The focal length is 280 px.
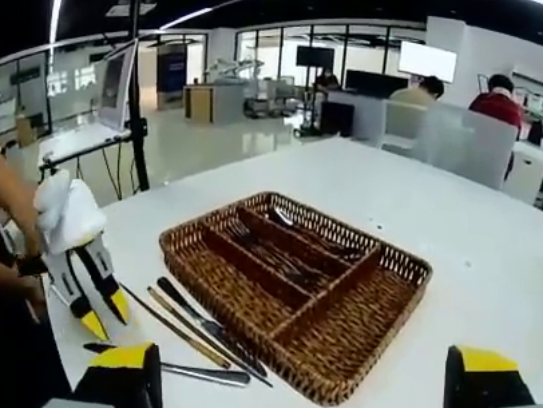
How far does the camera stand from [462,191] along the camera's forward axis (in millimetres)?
758

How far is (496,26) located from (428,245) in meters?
5.866

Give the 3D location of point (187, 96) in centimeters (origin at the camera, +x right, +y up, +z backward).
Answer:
(-172.2, 217.9, -529.6)

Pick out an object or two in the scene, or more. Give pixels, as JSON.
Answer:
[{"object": "basket", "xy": [297, 285]}]

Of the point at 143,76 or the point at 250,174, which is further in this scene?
the point at 143,76

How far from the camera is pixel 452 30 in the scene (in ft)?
13.273

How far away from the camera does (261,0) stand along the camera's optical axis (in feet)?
17.644

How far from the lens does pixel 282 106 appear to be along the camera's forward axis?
578.5 centimetres

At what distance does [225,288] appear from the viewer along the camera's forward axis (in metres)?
0.389

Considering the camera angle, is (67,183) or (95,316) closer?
(67,183)

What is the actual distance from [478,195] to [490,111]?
1371 mm

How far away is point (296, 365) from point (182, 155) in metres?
3.744

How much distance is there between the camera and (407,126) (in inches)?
78.04

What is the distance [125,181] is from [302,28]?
5.101m

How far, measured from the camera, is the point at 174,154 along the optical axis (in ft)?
12.289

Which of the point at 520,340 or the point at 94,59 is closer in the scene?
the point at 520,340

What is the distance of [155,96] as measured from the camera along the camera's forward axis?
20.001ft

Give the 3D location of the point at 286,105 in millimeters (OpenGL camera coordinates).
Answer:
(299, 2133, -5820)
